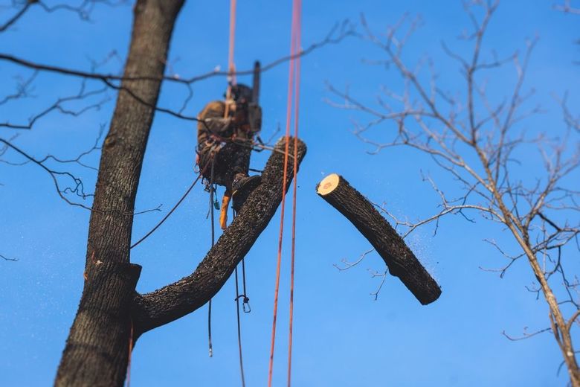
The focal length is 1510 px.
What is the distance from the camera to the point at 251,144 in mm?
9945

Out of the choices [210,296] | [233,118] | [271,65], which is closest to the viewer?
[271,65]

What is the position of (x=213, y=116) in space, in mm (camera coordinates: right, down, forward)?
(-501, -501, 9828)

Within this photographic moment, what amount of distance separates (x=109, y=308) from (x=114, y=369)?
0.54 meters

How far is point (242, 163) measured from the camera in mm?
12844

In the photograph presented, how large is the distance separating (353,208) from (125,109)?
10.1 ft

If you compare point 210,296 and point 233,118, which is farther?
point 210,296

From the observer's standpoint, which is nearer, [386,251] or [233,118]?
[233,118]

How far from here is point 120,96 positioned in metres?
10.1

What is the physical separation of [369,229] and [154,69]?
12.2 feet

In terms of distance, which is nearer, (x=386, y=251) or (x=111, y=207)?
(x=111, y=207)

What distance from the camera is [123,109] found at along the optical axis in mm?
10055

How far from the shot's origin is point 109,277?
408 inches

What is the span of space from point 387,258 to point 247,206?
4.65ft

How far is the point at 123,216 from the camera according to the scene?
10.7 metres

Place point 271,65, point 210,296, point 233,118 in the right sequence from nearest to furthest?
point 271,65
point 233,118
point 210,296

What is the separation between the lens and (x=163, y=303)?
11117 mm

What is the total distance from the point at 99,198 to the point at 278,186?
7.13 ft

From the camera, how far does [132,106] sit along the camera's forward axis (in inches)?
395

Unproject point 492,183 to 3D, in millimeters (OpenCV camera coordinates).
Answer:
(1356, -67, 10109)

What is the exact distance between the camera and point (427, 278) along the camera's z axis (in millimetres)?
12977

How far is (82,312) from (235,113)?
172 centimetres

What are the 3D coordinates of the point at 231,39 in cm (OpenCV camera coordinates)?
(-38, -101, 991)
